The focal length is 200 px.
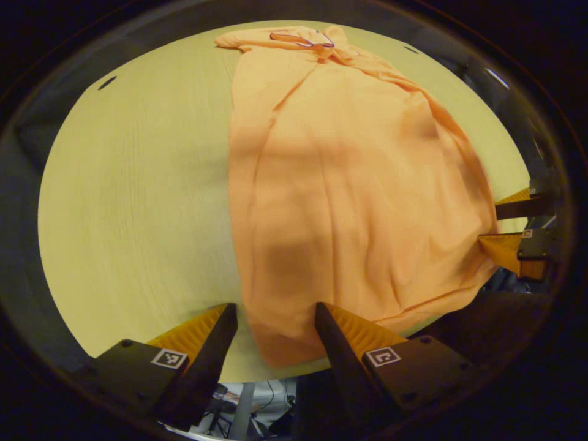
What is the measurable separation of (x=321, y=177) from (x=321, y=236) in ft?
0.178

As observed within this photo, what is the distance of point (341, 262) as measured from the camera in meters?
0.152

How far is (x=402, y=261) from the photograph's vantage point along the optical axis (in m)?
0.158

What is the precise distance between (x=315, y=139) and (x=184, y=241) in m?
0.147

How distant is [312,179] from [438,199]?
0.148 metres

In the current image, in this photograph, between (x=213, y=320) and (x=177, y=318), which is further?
(x=177, y=318)

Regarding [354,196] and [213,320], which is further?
[354,196]

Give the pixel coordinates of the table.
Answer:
[141, 202]

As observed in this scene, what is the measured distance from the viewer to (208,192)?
14.4cm

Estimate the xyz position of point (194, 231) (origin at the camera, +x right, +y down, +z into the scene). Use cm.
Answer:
(-7.9, 1.0, 14.1)

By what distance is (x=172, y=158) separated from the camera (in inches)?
5.55

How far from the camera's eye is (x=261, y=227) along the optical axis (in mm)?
145

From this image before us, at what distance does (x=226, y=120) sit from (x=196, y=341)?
0.192 metres

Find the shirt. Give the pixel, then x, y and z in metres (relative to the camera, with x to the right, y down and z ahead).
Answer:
(350, 202), at (0.047, -0.017, 0.156)

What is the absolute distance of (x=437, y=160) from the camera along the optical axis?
180 millimetres

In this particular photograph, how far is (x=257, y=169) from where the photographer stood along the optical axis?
0.492 feet

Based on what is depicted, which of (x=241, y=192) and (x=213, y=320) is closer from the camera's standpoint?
(x=213, y=320)

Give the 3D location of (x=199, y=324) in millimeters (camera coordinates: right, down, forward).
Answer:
(-57, 73, 94)

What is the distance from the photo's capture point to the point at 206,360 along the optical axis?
59 millimetres
